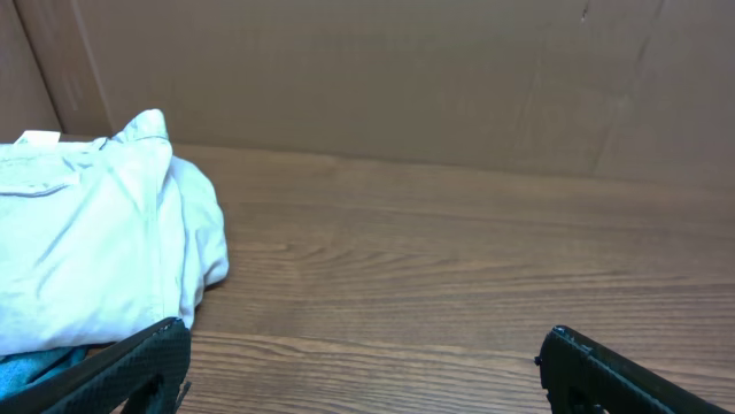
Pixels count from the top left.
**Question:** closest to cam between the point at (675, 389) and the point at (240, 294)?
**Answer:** I'd say the point at (675, 389).

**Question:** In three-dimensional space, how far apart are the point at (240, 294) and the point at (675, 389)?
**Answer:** Just about 12.6 inches.

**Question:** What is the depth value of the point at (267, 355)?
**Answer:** About 11.0 inches.

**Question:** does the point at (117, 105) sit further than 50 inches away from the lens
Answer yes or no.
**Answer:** no

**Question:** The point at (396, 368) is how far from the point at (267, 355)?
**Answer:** It's about 3.9 inches.

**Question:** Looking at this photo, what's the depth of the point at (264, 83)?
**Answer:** The camera is 22.4 inches from the point at (264, 83).

